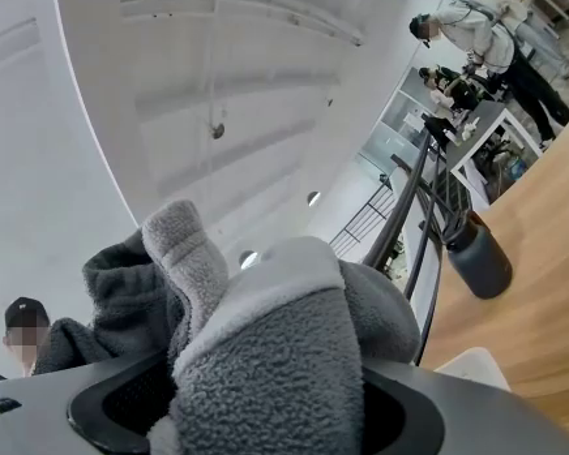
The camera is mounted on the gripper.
Q1. i need the depth for point column 265, row 411
[A] 4.8 cm
[B] 2.9 cm
[C] 7.9 cm
A1. A

Q2. Can you measure point column 302, row 360 to point column 137, row 218?
[A] 272.7 cm
[B] 135.2 cm
A2. B

Q3. Need depth of point column 165, row 256 from the camera.
[A] 4.9 cm
[B] 7.3 cm
A3. B

Q4. Point column 366, row 237 farther than point column 302, row 360 by?
[A] 1112.0 cm
[B] 569.1 cm
[C] 2172.7 cm
A4. B

